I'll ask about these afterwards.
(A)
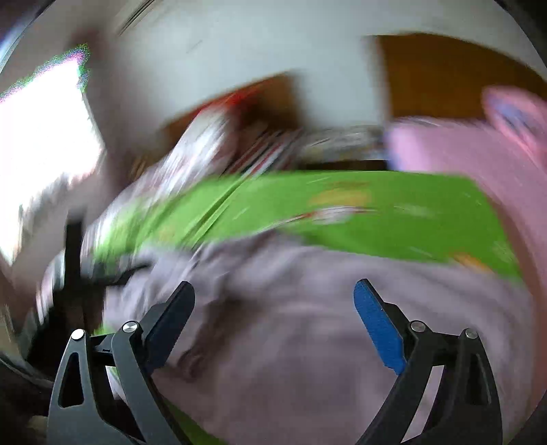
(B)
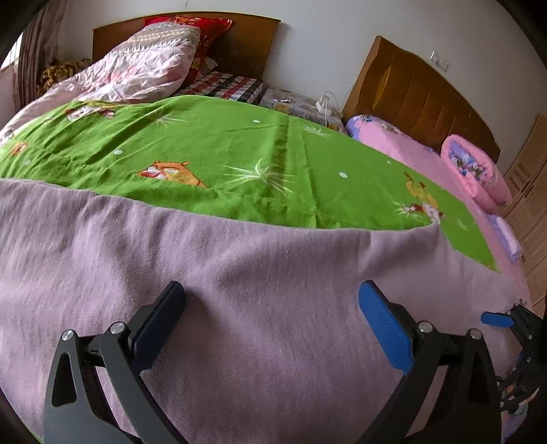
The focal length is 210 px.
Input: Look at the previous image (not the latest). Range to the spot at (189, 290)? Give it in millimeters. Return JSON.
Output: {"value_mm": 109}
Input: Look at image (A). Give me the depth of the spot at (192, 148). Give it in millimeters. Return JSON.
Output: {"value_mm": 1334}
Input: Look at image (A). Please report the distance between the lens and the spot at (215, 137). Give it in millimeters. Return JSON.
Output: {"value_mm": 1208}
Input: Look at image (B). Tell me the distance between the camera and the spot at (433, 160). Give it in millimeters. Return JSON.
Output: {"value_mm": 983}
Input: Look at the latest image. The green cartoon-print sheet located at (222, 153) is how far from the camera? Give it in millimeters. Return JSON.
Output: {"value_mm": 221}
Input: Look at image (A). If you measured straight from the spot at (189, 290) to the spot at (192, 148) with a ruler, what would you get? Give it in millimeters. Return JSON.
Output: {"value_mm": 1456}
